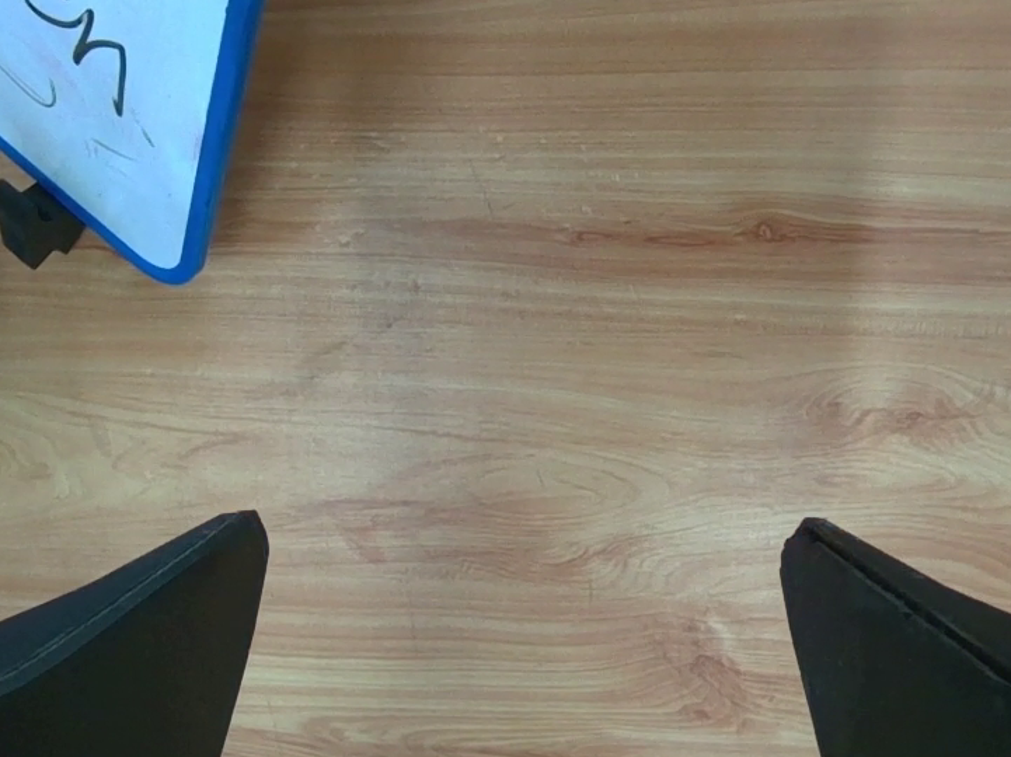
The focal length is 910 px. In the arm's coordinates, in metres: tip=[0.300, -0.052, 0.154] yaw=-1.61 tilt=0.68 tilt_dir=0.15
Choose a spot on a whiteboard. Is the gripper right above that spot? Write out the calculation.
Whiteboard: at (24, 38)
Spot straight below the gripper: (592, 384)
Offset right in the picture ~ -0.143 m
Offset up in the picture ~ 0.098 m
Picture right, in the arm's axes = (cos(yaw), sin(yaw)) = (cos(-1.61), sin(-1.61)) = (-0.039, -0.999)
Picture up, in the arm's axes = (-sin(yaw), cos(yaw)) = (0.999, -0.039)
Move = offset right * picture right + offset up * picture up = -0.143 * (-0.039, -0.999) + 0.098 * (0.999, -0.039) = (0.103, 0.139) m
New position = tip + move = (0.300, -0.052) + (0.103, 0.139) = (0.403, 0.087) m
Distance to move = sqrt(0.103**2 + 0.139**2) = 0.173 m
Lined up (within 0.02 m)? 0.173 >= 0.02, so no
